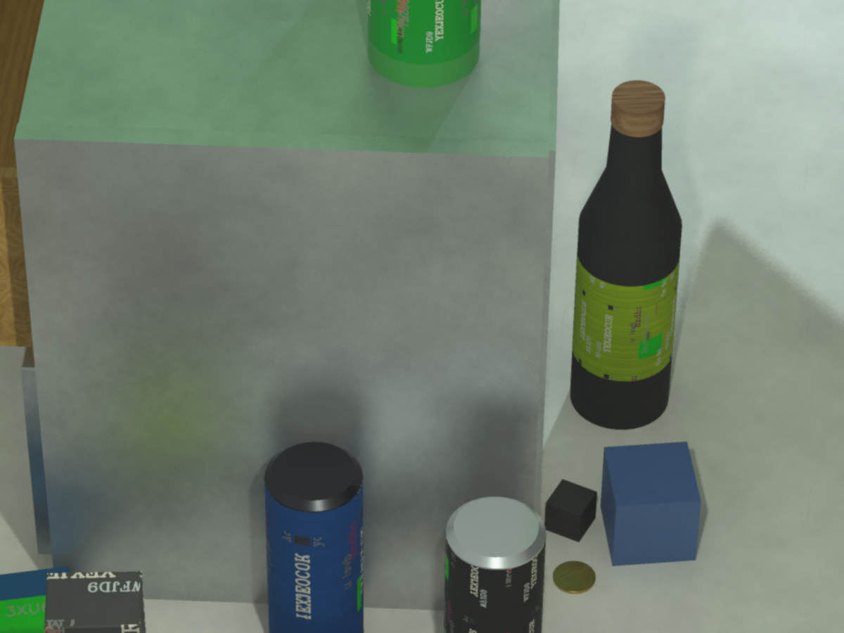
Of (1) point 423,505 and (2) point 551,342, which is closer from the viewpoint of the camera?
(1) point 423,505

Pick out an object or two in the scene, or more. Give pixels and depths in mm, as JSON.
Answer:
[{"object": "cube", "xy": [650, 503], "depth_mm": 1954}, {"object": "coin", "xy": [574, 577], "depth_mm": 1975}]

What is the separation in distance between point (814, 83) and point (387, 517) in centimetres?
56.6

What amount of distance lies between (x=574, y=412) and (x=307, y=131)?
39.6cm

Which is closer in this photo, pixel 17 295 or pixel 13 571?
pixel 17 295

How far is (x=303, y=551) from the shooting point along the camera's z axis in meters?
1.854

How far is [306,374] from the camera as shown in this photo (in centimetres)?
183.9

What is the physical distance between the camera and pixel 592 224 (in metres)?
1.982

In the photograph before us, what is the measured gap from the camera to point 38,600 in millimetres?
1921

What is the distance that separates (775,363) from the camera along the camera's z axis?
2.113 m

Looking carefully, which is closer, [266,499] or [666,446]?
[266,499]

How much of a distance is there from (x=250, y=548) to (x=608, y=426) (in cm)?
25.7

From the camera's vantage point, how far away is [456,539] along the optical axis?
5.950ft

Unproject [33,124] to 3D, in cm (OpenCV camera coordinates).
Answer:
(-19.7, -9.7, 174.8)

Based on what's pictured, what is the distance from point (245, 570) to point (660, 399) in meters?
0.288

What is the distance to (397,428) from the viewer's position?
1.863m

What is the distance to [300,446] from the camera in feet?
6.115

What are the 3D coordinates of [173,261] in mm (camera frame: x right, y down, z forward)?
(-129, -29, 1790)
